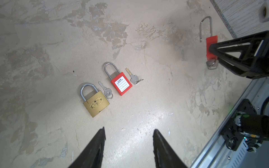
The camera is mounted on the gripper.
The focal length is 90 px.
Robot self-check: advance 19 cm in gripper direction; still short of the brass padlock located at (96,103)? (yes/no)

No

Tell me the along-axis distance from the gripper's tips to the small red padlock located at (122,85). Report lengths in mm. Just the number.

149

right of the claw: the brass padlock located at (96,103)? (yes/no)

No

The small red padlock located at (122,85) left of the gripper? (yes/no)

Yes

